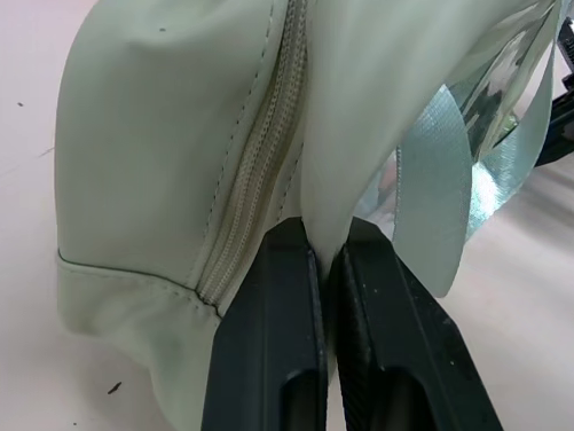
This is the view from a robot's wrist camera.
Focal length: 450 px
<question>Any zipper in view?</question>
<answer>yep</answer>
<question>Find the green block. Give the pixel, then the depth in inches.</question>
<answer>green block not visible</answer>
